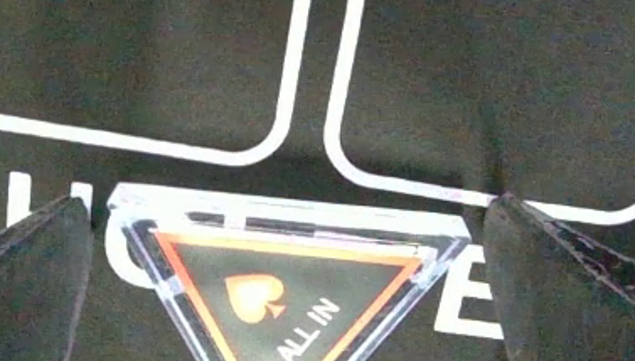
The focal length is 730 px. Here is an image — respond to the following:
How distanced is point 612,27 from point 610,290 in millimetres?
64

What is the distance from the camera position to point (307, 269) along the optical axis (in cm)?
14.8

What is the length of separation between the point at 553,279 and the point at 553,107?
4.5 centimetres

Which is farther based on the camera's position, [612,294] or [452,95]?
[452,95]

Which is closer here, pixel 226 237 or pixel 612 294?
pixel 612 294

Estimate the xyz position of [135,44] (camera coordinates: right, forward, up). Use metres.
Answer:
(-0.035, 0.138, 0.026)

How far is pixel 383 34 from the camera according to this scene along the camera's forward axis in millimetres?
139

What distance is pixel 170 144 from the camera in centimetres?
14.6

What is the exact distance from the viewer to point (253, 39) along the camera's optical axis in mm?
139

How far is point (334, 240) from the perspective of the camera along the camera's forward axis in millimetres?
146

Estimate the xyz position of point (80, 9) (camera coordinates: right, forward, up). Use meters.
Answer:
(-0.046, 0.135, 0.033)

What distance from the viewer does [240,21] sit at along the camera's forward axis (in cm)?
13.7

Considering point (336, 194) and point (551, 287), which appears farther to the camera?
point (336, 194)

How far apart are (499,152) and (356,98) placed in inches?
1.24

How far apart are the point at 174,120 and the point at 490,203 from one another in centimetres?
6.6

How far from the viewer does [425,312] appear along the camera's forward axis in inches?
6.42

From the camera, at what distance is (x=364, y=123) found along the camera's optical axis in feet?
0.48

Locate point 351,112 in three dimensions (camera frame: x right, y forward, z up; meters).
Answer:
(0.007, 0.145, 0.014)

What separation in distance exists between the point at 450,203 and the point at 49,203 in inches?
3.29

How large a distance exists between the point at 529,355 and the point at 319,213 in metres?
0.05

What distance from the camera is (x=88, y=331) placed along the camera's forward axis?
0.16 metres
